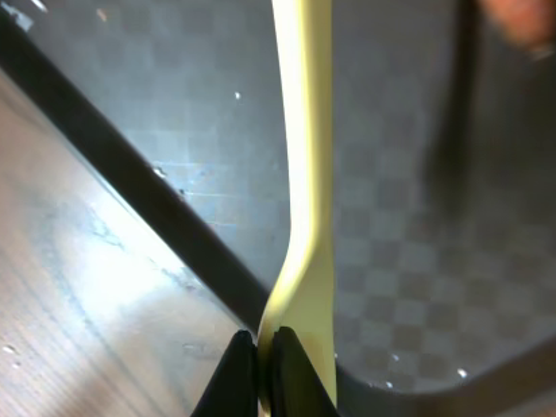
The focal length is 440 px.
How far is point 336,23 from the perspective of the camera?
5.91 inches

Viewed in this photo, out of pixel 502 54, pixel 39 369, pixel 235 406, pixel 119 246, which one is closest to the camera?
pixel 235 406

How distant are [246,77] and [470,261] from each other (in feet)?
0.357

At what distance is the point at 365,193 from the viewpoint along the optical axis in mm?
168

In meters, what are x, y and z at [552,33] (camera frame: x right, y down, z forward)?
(0.085, -0.055, 0.139)

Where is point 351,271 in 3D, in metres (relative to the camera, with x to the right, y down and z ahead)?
(0.030, 0.026, 0.180)

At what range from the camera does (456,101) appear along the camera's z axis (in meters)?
0.152

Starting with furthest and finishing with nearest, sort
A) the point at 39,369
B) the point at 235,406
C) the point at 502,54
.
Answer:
the point at 39,369 → the point at 502,54 → the point at 235,406

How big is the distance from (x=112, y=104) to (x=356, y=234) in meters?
0.112

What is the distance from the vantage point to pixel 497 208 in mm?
161

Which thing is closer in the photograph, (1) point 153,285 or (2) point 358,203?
(2) point 358,203

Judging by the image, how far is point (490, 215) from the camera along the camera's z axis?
6.39 inches

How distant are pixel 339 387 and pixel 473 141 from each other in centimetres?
12.1

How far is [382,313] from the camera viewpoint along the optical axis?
184 millimetres

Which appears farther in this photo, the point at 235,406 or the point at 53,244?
the point at 53,244

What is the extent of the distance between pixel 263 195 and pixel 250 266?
0.033 meters

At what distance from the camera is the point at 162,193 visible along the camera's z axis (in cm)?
18.6

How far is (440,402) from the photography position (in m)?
0.191

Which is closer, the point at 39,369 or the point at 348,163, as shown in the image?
the point at 348,163

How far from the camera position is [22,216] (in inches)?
8.17

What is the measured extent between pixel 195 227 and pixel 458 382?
129 millimetres

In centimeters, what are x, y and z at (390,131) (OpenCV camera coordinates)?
(4.0, -2.8, 15.9)

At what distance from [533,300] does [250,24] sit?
0.147m
